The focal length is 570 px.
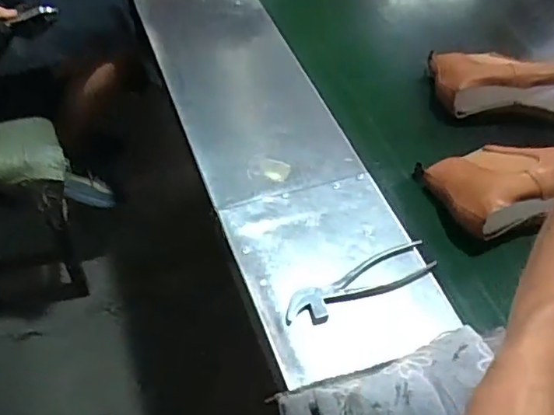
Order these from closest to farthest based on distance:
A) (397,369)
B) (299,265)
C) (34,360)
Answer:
(397,369), (299,265), (34,360)

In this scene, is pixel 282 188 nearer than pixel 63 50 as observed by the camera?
Yes

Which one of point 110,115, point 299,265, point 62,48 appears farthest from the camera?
point 110,115

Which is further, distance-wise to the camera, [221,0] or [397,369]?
[221,0]

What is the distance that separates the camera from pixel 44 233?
1311 millimetres

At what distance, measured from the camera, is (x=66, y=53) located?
3.456 feet

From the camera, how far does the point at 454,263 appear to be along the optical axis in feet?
2.397

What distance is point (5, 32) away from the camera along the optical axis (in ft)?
3.228

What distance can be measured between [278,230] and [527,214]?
33.3 cm

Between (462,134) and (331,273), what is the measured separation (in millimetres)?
393

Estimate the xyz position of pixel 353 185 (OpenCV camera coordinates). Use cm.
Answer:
(10.4, -3.0, 78.4)

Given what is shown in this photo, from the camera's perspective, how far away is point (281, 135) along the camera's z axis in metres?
0.837

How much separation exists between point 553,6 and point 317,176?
28.85 inches

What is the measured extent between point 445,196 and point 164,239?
0.810 metres

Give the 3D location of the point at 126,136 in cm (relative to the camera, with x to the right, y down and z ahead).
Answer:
(-32.8, -15.5, 123.5)

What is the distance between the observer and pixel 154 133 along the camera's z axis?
1237 mm

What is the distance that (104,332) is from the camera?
1407 millimetres

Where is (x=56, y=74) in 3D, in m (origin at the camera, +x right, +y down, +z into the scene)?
(-0.418, -0.253, 1.069)

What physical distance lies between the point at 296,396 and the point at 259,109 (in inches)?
17.72

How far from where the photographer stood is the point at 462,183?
767 mm

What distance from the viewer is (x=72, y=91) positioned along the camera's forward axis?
111.4 centimetres

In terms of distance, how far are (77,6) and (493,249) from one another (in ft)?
2.849

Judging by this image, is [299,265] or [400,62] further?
[400,62]
